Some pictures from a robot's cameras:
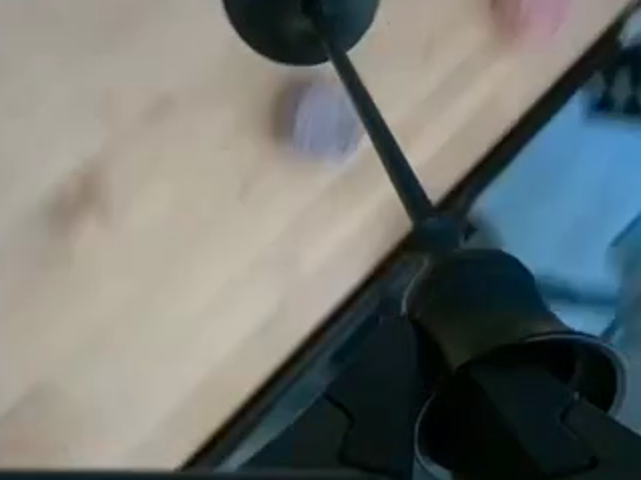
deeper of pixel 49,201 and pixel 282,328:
Pixel 282,328.
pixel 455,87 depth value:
23.0 inches.
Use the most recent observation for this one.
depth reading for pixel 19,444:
18.1 inches.
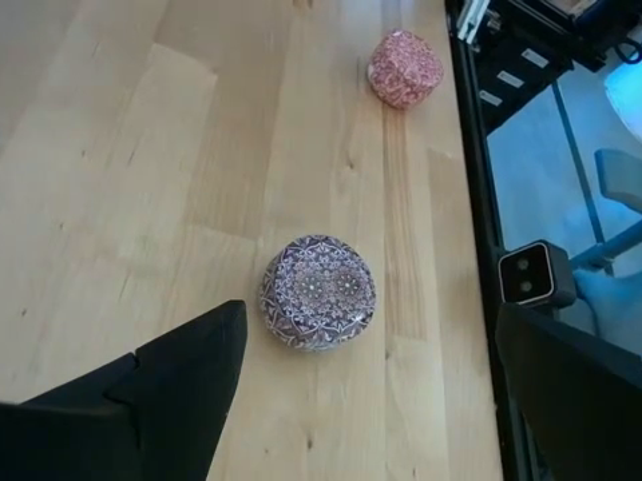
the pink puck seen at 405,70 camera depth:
14.3 inches.
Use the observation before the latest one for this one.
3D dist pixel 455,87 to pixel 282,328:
10.5 inches.
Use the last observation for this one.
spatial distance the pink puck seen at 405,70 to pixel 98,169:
9.9 inches.
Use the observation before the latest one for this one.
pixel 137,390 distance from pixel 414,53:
13.8 inches.
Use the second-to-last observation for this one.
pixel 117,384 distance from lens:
19.2 inches.
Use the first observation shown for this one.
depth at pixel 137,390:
19.6 inches.
